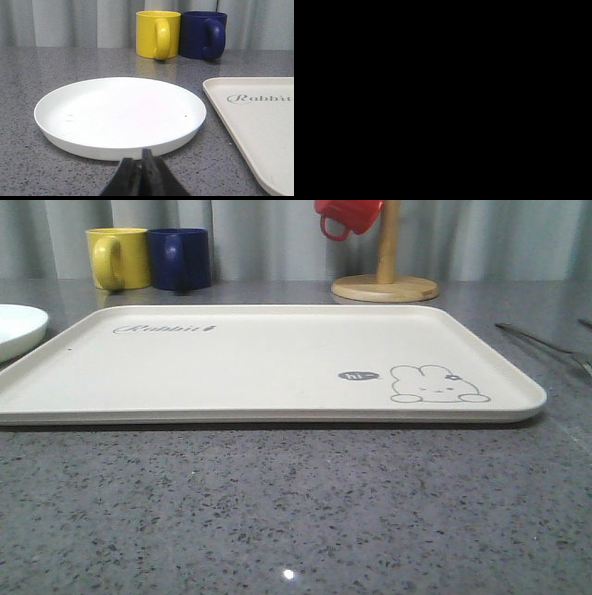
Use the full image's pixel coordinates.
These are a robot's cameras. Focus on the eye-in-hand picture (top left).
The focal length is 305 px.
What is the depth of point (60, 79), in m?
0.47
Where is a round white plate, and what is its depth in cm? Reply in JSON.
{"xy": [119, 114], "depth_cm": 35.8}
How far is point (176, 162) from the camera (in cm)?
27.1
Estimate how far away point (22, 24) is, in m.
0.68
